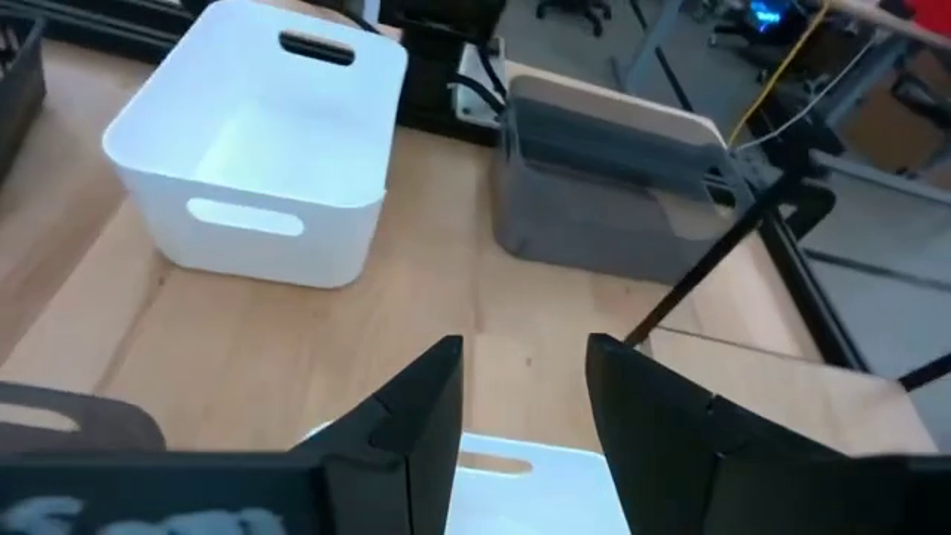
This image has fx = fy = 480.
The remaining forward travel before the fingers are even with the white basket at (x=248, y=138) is 26.8 cm.
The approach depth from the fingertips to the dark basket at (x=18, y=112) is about 20.7 cm.
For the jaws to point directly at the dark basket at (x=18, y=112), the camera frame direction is up.
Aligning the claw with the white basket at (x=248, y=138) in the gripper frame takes 17.9 cm to the left and 2.2 cm up.
